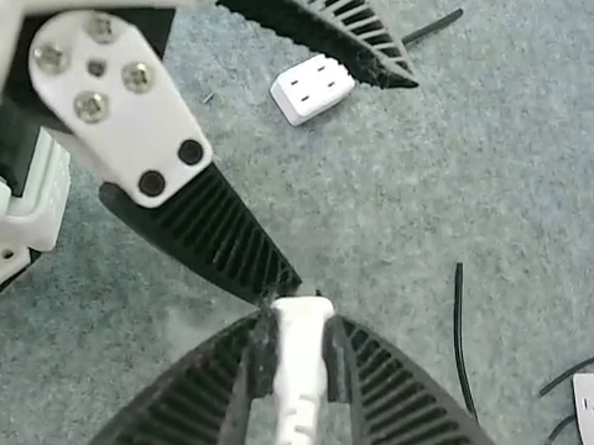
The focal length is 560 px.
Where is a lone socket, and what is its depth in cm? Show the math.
Location: (309, 90)
Opposite edges: (299, 64), (326, 109)
Size in pixels = √((326 - 299)² + (109 - 64)²) = 52 px
Real size ≈ 3.2 cm
Distance from the camera = focal length × real size / size in pixels = 560 × 3.2 / 52 = 34.5 cm
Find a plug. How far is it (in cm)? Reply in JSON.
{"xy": [297, 392], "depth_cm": 11.9}
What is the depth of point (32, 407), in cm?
27.4
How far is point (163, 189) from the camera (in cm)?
11.6
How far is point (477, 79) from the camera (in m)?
0.437
